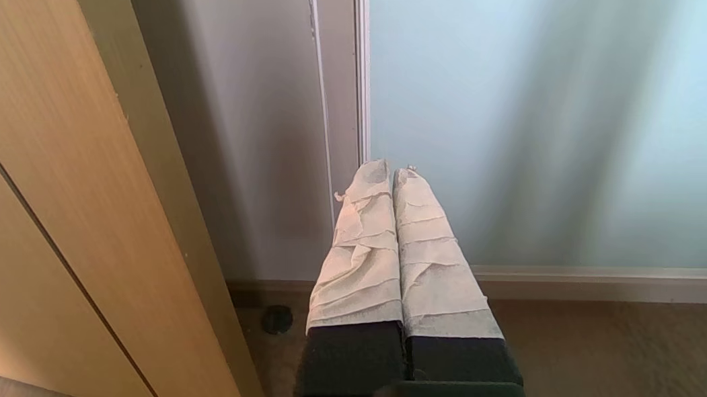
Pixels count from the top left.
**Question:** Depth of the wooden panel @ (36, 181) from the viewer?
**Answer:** 373mm.

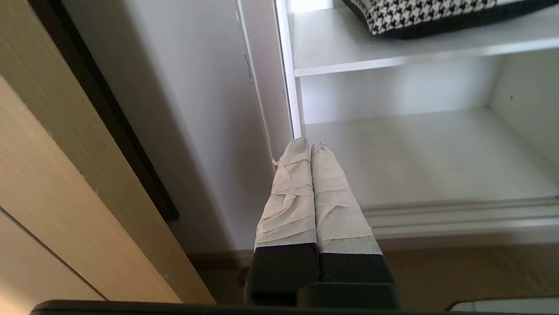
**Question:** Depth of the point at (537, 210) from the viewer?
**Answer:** 791mm.

